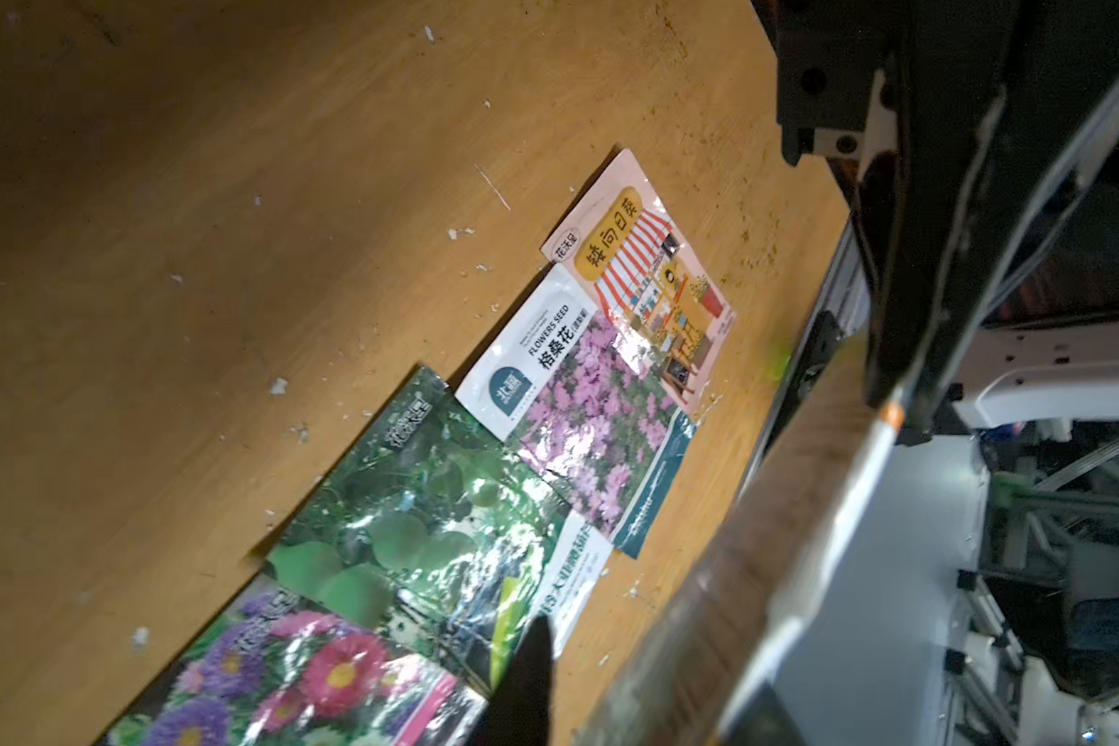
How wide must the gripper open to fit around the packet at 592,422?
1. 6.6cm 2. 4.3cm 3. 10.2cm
3
